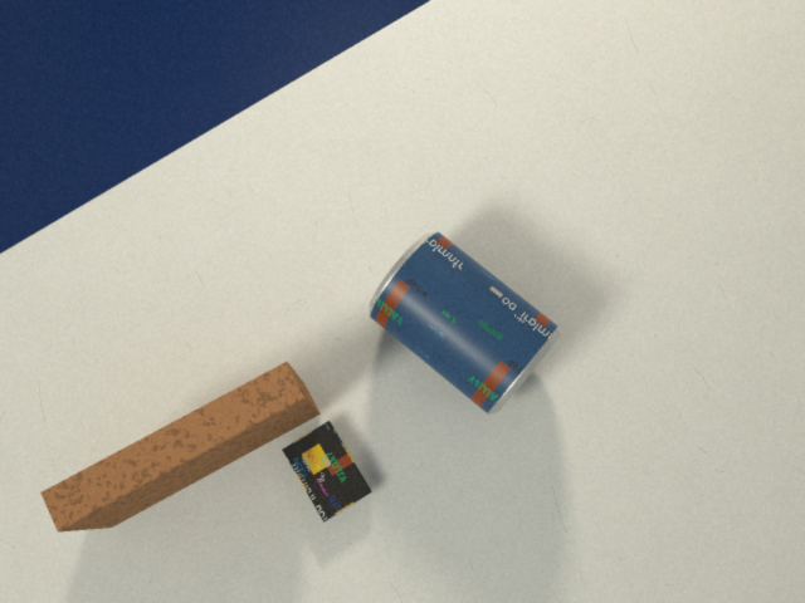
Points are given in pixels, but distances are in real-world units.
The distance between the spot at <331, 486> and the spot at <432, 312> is 5 inches.
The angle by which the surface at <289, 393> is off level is 0 degrees.
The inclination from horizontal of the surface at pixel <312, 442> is 0 degrees.
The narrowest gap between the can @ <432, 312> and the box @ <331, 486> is 3 inches.
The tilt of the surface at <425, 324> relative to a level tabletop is 39 degrees.
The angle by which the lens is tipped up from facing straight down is 14 degrees.
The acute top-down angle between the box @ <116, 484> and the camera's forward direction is 61 degrees.
